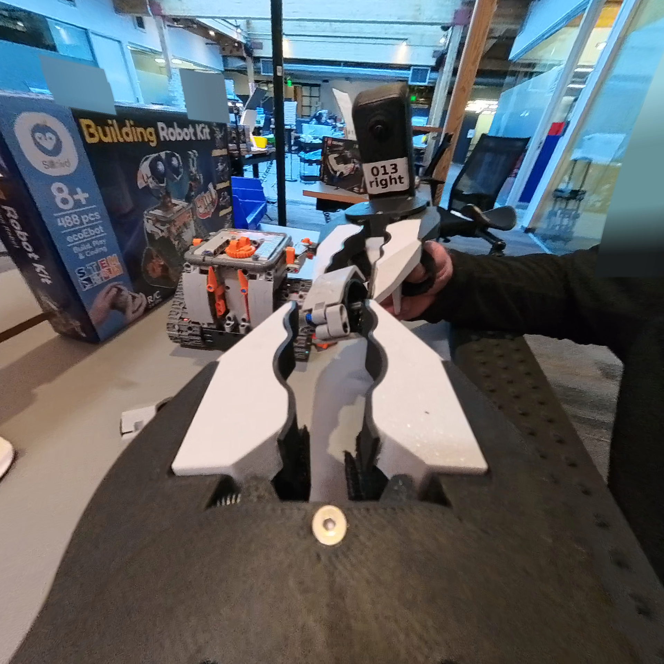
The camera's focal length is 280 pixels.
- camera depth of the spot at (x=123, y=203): 0.307 m.
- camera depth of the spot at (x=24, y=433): 0.229 m.
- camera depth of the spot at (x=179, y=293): 0.313 m.
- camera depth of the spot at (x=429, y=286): 0.226 m.
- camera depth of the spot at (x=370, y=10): 4.878 m.
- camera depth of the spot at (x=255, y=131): 3.680 m.
